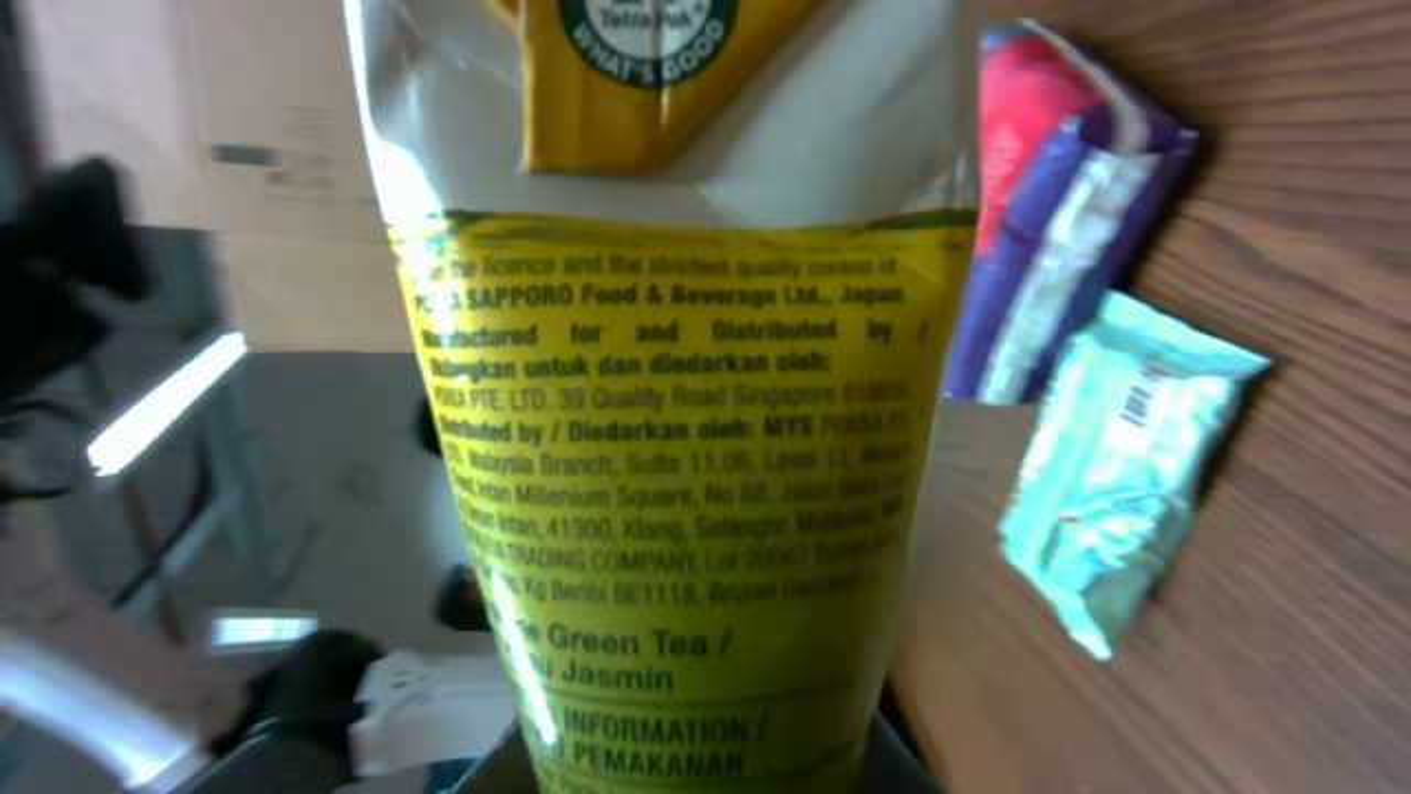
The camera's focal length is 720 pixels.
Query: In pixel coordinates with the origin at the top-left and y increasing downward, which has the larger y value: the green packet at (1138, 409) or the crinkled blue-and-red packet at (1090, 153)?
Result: The green packet.
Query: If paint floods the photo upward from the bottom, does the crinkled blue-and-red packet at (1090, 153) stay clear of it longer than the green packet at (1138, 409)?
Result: Yes.
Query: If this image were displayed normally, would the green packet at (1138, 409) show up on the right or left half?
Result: Right.
